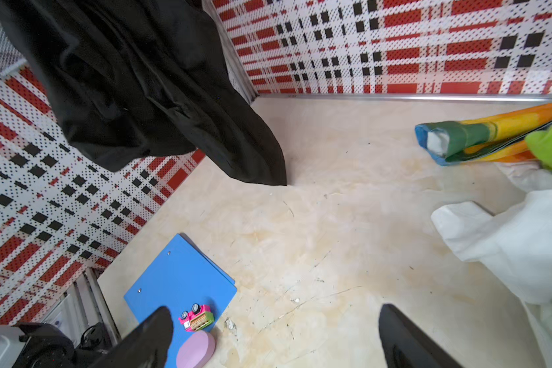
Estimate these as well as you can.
Camera distance of the black cloth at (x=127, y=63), in centimeters?
Answer: Roughly 25.6 cm from the viewpoint.
If I want the fingers aimed exactly at the black cloth, how do I shift them without going forward, in centimeters?
Answer: Shift it 17.0 cm to the left and 9.7 cm up.
